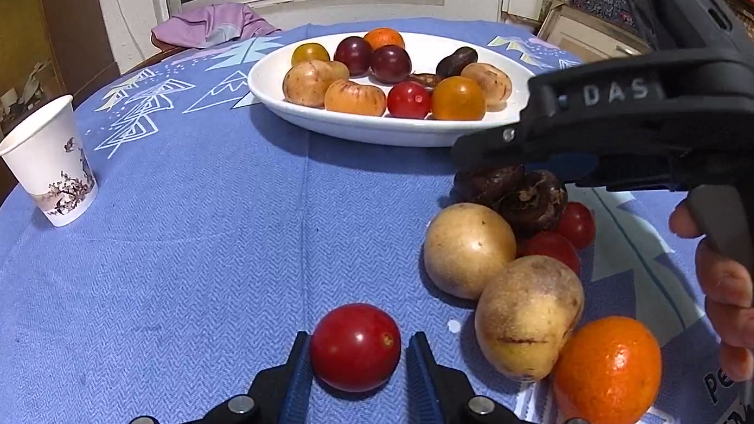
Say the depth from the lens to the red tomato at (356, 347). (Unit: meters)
0.105

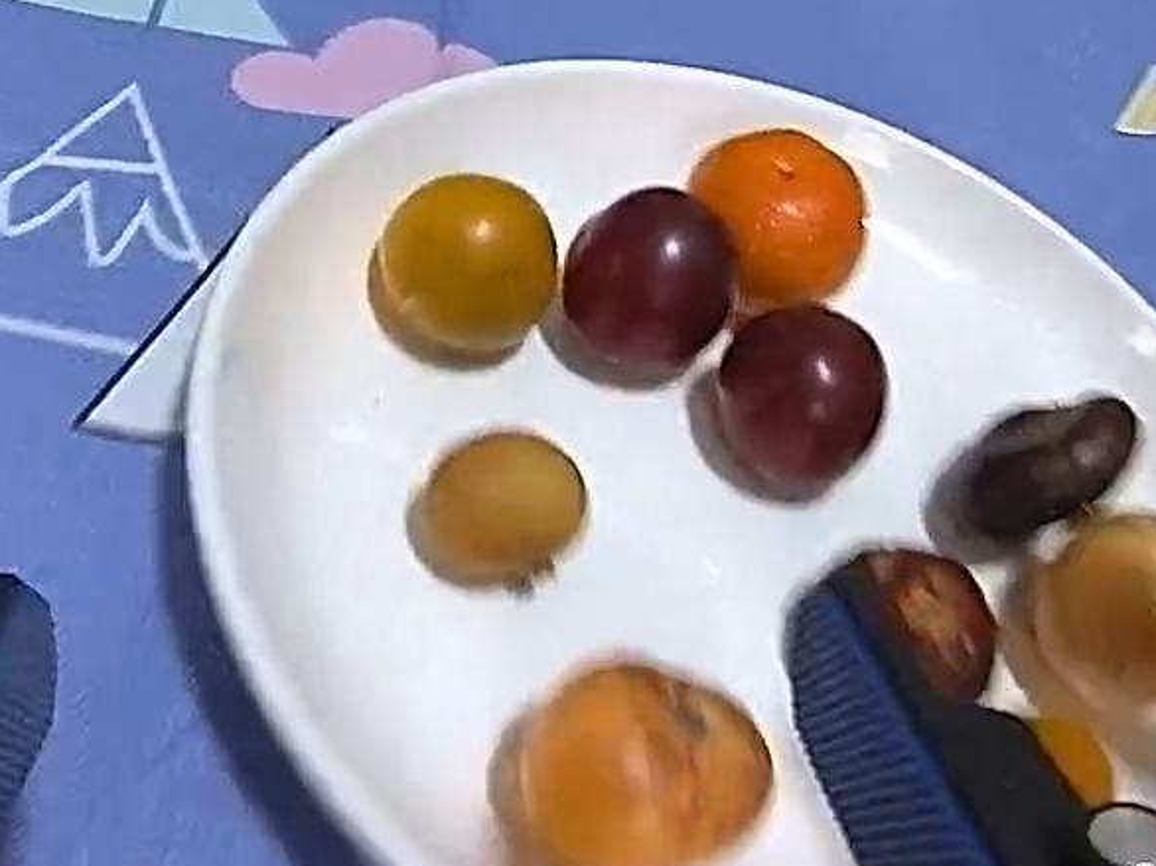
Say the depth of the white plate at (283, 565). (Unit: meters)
0.200

